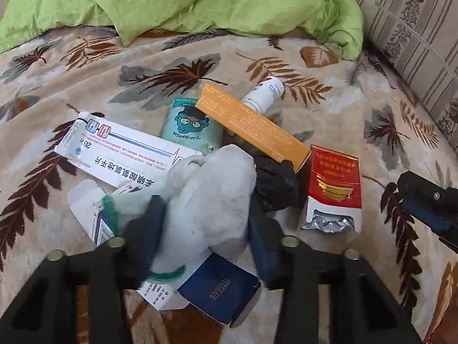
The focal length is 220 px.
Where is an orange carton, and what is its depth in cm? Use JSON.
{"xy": [222, 107], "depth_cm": 16.9}
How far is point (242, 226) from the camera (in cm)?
9.3
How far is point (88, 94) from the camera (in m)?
0.241
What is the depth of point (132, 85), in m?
0.262
